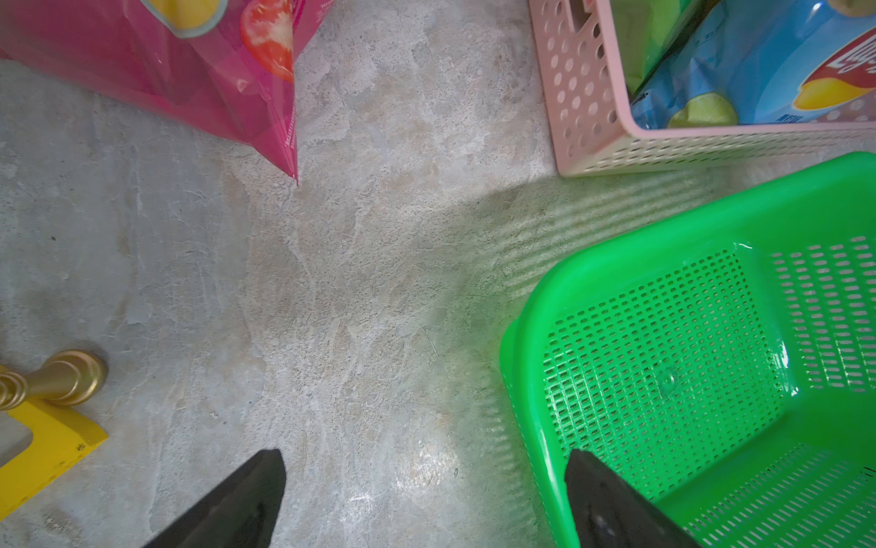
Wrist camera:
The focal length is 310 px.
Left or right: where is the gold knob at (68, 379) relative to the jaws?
left
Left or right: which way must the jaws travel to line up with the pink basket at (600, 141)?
right
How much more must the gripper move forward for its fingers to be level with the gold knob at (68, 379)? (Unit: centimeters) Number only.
6.7
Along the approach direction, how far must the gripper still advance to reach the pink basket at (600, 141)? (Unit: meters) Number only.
0.183
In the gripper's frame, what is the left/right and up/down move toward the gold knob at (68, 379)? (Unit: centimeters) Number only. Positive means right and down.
(-20.1, 3.3)
